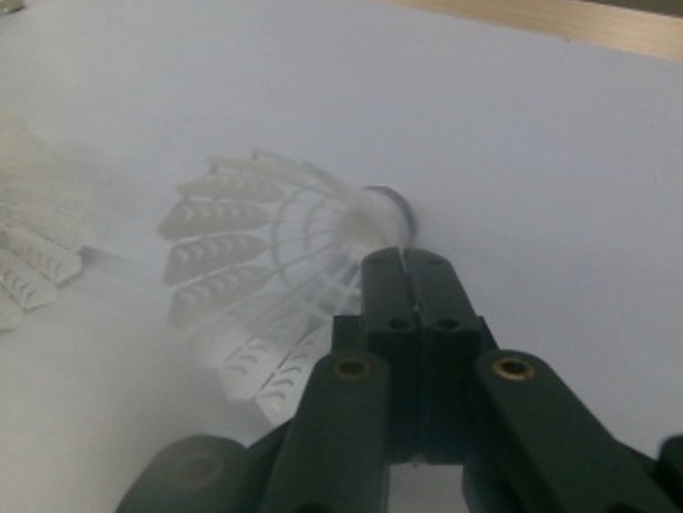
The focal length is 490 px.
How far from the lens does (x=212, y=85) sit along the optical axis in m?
0.242

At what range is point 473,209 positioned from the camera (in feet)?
0.598

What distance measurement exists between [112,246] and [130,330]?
0.038 metres

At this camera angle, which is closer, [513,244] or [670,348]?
[670,348]

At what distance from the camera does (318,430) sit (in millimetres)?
61

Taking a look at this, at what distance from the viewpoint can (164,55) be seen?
0.262 m

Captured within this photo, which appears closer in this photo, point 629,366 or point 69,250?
point 629,366

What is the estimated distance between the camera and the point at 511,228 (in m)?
0.176

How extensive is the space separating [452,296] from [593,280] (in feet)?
0.301

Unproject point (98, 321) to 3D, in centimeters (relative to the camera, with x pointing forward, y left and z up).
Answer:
(15.7, 7.6, -2.0)

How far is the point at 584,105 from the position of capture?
22.0 centimetres

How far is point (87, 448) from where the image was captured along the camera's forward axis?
0.132 meters

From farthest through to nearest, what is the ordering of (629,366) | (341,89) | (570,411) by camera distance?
(341,89) → (629,366) → (570,411)

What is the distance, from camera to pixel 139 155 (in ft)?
0.687

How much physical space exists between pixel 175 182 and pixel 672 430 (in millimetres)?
186

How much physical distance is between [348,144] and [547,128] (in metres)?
0.087

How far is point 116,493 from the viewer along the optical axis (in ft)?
0.407

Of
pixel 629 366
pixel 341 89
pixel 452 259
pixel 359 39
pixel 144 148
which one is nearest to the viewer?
pixel 629 366

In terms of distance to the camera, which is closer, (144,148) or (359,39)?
(144,148)

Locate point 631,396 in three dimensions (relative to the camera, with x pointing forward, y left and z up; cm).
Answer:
(13.4, -8.1, -3.9)

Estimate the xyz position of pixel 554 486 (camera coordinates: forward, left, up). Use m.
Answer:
(0.050, -0.022, -0.024)

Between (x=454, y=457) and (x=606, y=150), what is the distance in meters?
0.169
